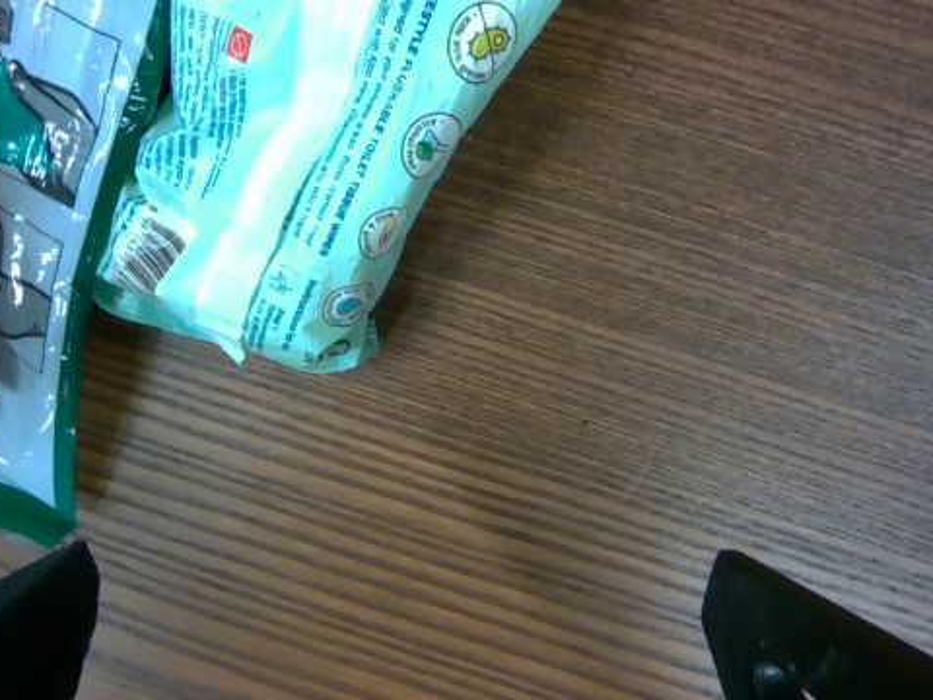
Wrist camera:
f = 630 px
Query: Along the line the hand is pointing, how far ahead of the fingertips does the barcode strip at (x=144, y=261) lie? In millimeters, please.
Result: Approximately 66 mm.
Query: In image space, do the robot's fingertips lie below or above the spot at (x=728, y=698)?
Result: In the image, the robot's fingertips are above the spot at (x=728, y=698).
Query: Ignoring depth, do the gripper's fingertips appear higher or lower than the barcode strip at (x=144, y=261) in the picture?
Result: The gripper's fingertips are lower in the picture.
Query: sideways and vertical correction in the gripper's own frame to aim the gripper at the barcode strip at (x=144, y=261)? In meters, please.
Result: It's 0.058 m left and 0.030 m up in the gripper's frame.
